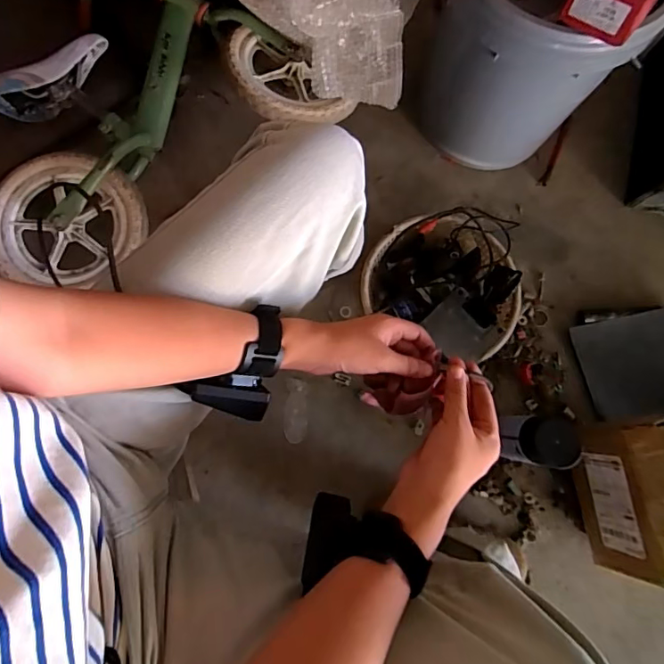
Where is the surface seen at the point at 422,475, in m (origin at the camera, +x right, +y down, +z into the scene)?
(0.073, 0.111, 0.438)

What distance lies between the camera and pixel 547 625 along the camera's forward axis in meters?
0.414

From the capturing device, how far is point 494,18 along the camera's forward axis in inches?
23.56

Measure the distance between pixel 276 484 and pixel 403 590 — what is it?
466 mm

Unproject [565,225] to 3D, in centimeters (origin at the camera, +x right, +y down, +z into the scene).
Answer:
(44.3, -21.1, 94.2)

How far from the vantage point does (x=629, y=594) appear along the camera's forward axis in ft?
2.784

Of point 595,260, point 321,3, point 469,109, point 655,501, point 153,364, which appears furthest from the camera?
point 595,260

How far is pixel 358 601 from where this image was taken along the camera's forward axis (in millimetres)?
378

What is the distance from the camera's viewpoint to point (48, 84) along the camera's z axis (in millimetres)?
791

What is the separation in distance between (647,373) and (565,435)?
1.063 feet

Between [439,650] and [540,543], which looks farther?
[540,543]

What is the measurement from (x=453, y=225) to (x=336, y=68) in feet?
1.076

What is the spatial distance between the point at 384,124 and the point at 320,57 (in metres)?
0.228

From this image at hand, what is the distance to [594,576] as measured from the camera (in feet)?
2.785

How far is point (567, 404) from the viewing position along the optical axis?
34.28 inches

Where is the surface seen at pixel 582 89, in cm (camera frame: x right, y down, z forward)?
(38.2, -37.5, 72.1)

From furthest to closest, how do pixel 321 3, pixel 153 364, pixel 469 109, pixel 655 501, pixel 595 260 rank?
pixel 595 260, pixel 469 109, pixel 655 501, pixel 321 3, pixel 153 364

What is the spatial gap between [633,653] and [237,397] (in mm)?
761

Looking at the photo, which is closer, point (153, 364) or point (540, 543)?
point (153, 364)

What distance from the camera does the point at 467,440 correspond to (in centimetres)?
45.0

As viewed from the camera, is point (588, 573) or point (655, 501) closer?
point (655, 501)

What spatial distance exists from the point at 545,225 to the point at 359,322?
62.5 cm

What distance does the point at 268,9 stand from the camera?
2.122 ft
